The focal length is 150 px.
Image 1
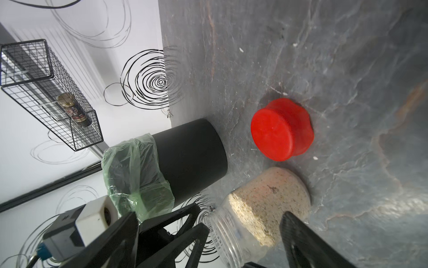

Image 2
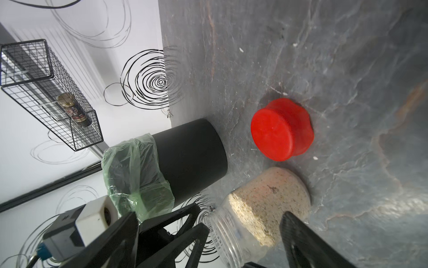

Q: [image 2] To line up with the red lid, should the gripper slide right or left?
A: Right
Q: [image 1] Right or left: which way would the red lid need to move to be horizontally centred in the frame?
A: Left
